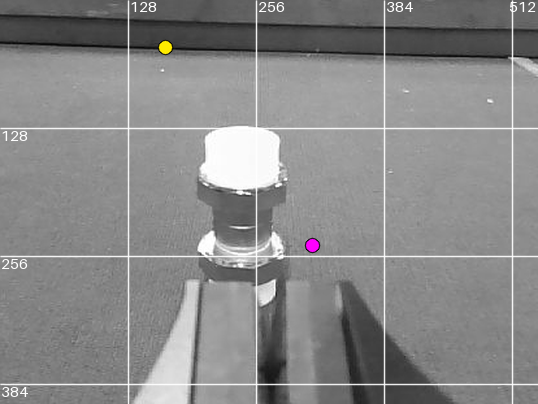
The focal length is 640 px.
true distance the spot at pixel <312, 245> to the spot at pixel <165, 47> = 58 cm
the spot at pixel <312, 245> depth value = 43 cm
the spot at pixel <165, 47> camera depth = 92 cm
